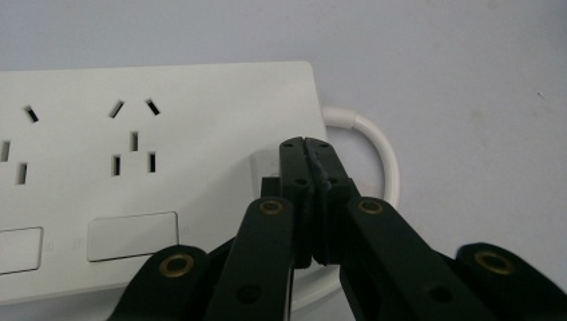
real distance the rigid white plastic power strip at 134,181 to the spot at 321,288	84 mm
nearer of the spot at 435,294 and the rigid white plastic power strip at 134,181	The spot at 435,294
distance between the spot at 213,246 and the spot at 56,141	71 mm
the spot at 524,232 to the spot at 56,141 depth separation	41 mm
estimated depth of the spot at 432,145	155 mm
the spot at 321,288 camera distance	118 mm
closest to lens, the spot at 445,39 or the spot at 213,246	The spot at 213,246
